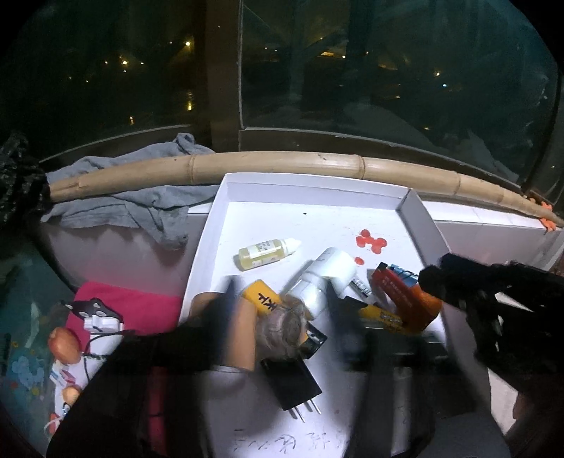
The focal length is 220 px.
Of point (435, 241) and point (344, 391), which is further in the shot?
point (435, 241)

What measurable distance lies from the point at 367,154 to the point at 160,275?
16.61 inches

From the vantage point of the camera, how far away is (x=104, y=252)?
1.032ft

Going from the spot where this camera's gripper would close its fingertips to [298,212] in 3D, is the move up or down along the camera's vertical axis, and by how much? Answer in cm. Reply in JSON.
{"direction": "up", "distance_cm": 5.9}

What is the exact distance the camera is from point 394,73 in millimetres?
230

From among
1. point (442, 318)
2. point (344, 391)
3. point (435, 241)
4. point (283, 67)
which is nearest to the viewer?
point (344, 391)

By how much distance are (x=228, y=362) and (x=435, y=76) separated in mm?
450

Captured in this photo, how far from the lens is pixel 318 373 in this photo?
14.3 cm

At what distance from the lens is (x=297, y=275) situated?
20.6 cm

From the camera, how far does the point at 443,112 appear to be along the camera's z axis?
0.261 meters

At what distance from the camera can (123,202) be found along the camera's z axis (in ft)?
0.832

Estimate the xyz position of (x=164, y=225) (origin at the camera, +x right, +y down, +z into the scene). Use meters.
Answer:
(-0.146, -0.009, 0.251)

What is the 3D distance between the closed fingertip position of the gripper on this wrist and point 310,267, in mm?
50

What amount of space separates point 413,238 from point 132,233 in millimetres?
399

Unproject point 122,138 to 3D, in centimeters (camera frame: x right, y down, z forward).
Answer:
(-29.7, -17.9, 30.9)

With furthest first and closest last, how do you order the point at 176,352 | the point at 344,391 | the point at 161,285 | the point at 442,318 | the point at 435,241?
the point at 161,285, the point at 435,241, the point at 442,318, the point at 344,391, the point at 176,352

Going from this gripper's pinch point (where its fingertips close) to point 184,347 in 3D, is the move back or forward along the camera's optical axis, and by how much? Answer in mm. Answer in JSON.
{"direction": "back", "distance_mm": 67}

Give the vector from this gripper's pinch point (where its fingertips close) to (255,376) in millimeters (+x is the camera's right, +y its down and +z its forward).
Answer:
(-18, 74, 9)

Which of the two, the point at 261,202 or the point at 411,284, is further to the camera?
the point at 261,202

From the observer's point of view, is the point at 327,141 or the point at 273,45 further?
the point at 327,141

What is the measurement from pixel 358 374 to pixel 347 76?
35.3cm

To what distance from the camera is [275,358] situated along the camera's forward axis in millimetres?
139

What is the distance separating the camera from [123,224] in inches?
9.98

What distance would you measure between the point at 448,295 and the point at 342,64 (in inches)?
11.94

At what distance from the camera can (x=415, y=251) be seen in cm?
23.3

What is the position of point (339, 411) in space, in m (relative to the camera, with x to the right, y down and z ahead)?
(0.046, 0.136, 0.120)

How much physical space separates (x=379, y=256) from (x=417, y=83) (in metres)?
0.285
